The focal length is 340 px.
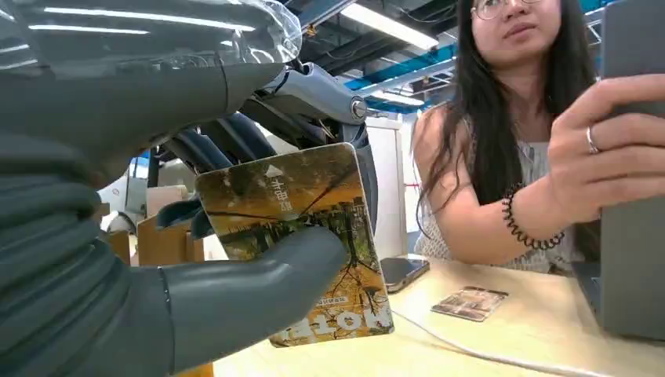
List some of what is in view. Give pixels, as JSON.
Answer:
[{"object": "card", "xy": [321, 188]}]

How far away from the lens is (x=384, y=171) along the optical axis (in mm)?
635
